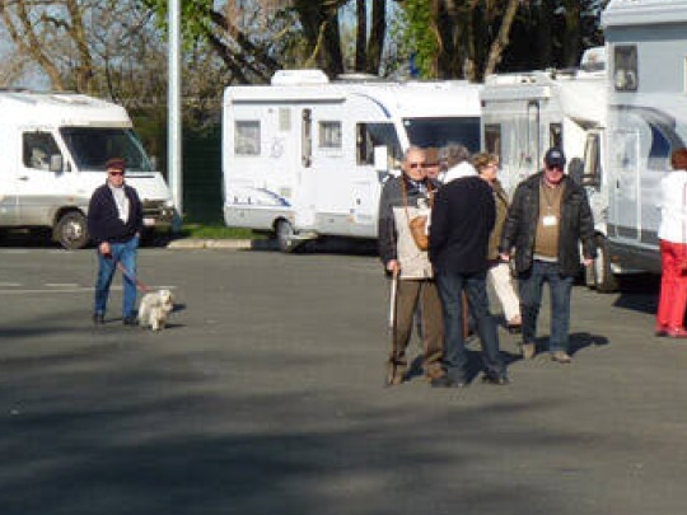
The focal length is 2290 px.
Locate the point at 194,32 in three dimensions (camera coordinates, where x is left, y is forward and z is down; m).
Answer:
(2.76, 42.20, -4.16)

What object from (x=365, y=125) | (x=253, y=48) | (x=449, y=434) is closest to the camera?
(x=449, y=434)

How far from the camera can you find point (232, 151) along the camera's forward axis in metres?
37.6

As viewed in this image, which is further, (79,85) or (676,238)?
(79,85)

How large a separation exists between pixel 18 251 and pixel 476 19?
32.9 feet

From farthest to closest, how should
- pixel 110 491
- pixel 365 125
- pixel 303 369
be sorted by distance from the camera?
pixel 365 125 → pixel 303 369 → pixel 110 491

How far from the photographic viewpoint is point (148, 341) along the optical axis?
67.3 ft

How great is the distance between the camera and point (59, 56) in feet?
173

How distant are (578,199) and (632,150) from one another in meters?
4.49

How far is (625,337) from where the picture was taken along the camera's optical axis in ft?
69.0

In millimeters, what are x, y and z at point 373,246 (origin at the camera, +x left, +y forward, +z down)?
(-498, 38372, -192)

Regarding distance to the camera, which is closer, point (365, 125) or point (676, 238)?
point (676, 238)

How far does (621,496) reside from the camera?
11317mm

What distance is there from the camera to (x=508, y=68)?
4629 centimetres

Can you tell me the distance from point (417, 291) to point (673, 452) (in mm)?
3960

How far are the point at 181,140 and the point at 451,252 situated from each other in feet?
92.5

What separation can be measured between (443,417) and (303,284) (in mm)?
13932

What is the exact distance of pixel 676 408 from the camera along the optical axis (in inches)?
601

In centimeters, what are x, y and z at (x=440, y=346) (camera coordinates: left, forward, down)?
(-71, 1678, 65)

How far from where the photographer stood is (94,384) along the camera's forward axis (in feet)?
55.4

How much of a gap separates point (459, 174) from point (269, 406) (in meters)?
2.43

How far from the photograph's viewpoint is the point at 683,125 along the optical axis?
21.5 metres
